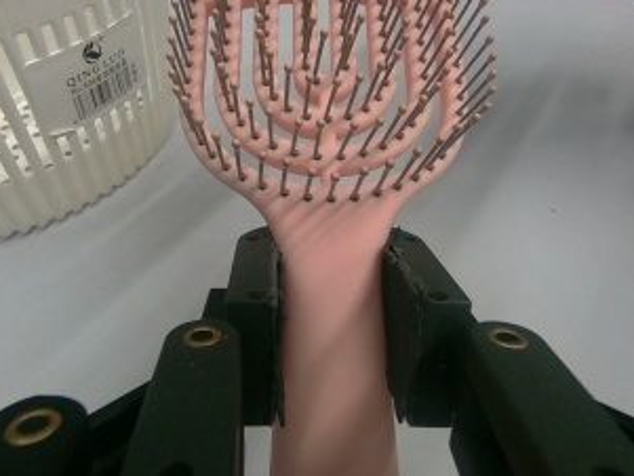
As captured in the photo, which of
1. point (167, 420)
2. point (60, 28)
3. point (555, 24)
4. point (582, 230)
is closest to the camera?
point (167, 420)

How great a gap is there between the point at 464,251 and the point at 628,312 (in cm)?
7.0

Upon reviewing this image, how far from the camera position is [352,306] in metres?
0.09

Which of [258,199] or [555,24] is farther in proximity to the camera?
[555,24]

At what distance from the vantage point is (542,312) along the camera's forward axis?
0.639ft

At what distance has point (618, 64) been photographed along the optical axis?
34.0 cm

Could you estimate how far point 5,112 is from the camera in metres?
0.14

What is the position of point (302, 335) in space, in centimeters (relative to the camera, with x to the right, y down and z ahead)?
(-0.3, 1.9, 8.9)

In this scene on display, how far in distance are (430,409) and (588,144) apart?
0.25 metres

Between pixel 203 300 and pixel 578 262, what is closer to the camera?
pixel 203 300

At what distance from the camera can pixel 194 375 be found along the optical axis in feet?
0.20

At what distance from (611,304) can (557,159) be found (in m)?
0.09

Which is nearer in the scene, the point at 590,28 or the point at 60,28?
the point at 60,28

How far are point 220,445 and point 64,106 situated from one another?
14.8 centimetres

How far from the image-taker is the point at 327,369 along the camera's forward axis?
87mm

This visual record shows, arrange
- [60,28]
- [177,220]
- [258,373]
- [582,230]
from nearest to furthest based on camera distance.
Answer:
[258,373]
[60,28]
[177,220]
[582,230]

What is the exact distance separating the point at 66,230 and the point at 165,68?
85mm

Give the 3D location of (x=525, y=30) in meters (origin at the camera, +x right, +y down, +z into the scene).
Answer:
(0.160, -0.160, 0.361)

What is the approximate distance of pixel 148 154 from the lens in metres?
0.21

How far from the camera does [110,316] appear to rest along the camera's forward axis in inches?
6.67

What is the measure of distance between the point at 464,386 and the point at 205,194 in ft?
0.54

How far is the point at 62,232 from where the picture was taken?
0.19 meters

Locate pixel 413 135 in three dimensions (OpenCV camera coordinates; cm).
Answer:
(1.9, -2.0, 9.2)
